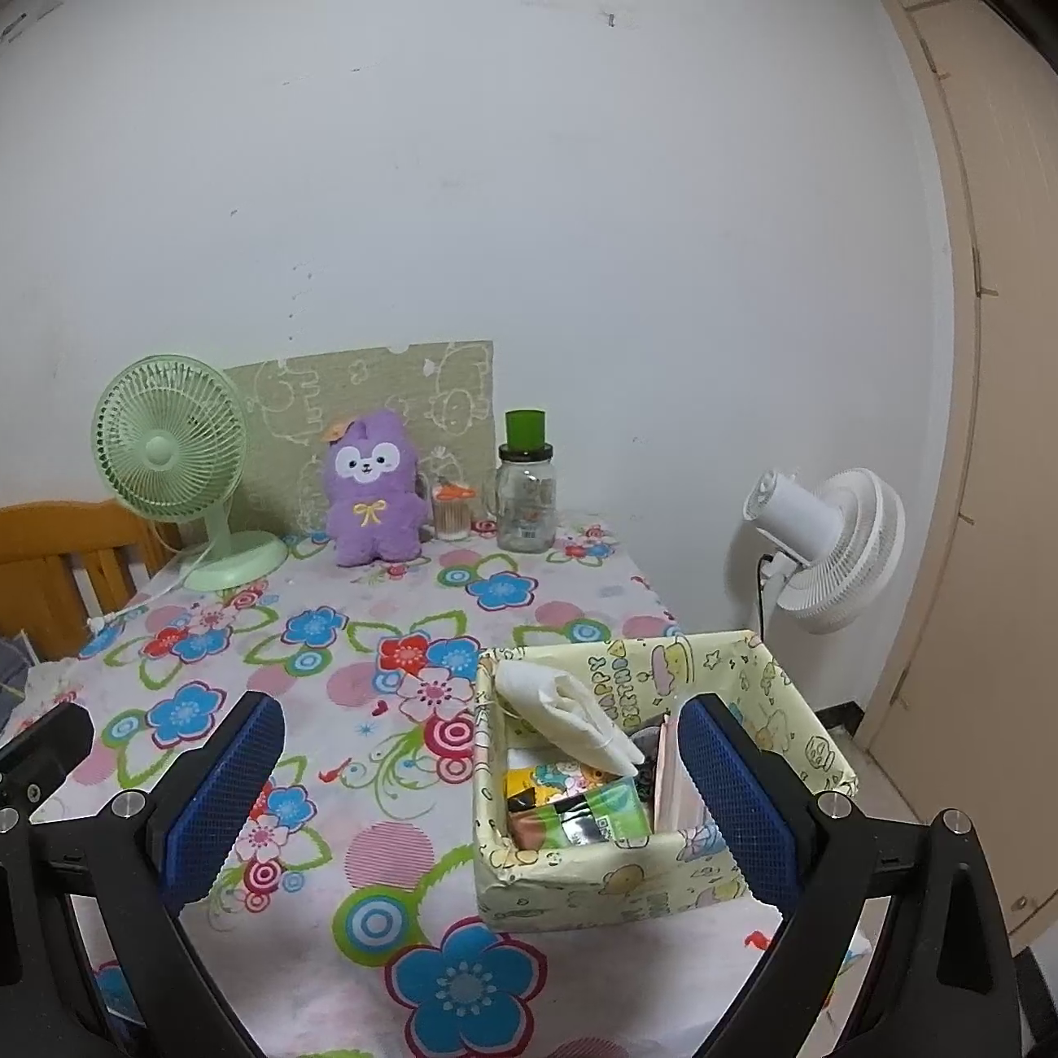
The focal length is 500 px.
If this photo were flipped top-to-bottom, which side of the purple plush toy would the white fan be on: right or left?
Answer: right
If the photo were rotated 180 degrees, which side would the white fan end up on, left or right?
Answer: left
